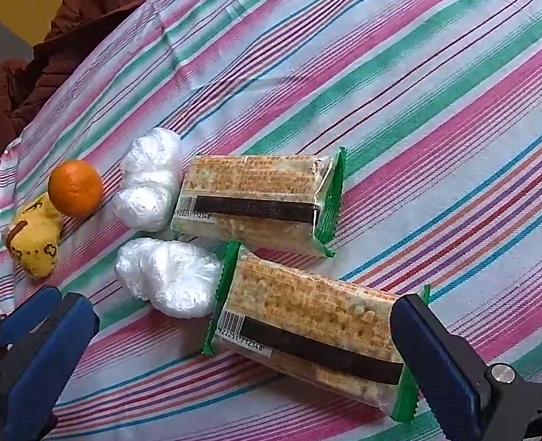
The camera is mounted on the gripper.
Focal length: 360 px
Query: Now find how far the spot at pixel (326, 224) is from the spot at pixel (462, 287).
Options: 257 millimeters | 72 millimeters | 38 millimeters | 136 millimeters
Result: 72 millimeters
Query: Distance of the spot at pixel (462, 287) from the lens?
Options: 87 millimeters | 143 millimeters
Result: 143 millimeters
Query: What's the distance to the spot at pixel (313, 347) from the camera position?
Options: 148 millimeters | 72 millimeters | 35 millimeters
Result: 148 millimeters
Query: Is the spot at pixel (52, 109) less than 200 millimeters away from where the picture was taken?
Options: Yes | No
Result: No
